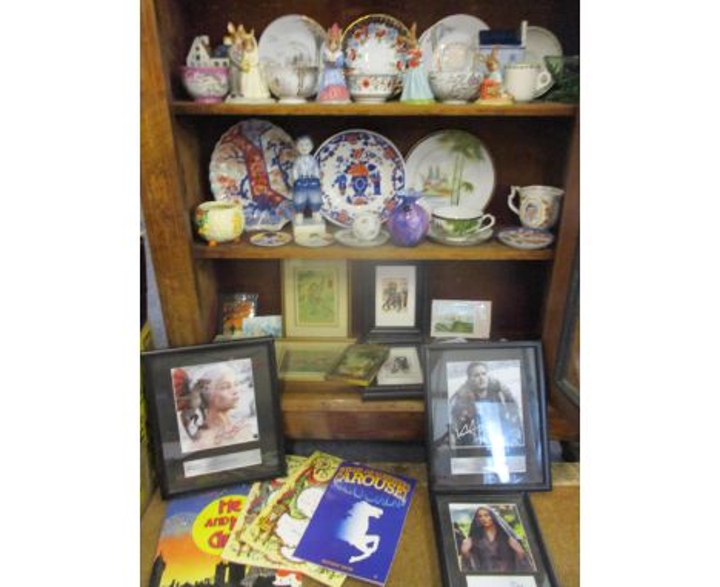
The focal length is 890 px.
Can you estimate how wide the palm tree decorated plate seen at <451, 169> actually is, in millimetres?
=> Looks like 248 millimetres.
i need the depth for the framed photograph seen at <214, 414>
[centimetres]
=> It's 227.1 centimetres away.
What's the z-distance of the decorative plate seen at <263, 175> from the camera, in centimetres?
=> The decorative plate seen at <263, 175> sits about 246.4 centimetres away.
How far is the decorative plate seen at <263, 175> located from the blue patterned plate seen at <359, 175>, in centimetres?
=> Close to 26.4 centimetres.
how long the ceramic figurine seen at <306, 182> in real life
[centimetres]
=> It's 22.8 centimetres long.
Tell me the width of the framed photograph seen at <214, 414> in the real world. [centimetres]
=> It's about 36.9 centimetres across.
